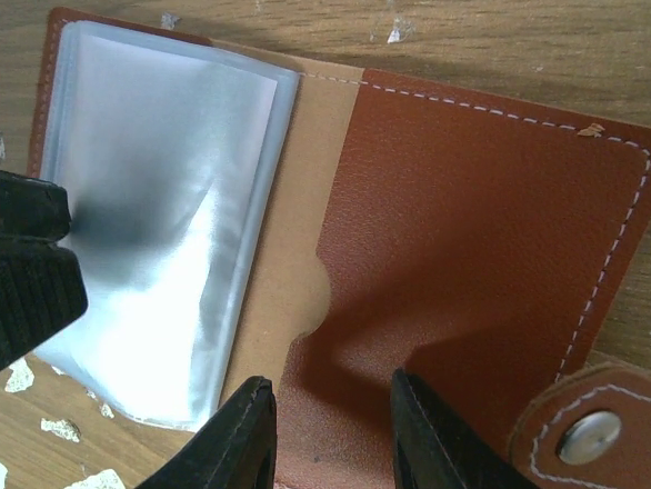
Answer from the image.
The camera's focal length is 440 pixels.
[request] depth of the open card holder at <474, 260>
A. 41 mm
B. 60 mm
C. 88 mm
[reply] C.
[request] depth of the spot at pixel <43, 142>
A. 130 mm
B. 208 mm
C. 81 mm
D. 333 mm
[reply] A.
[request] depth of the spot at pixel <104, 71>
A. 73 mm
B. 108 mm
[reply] B.
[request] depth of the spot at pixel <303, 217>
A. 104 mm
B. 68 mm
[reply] A.
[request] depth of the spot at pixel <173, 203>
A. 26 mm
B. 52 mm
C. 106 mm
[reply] C.
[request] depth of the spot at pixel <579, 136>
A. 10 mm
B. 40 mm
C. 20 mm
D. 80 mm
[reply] D.
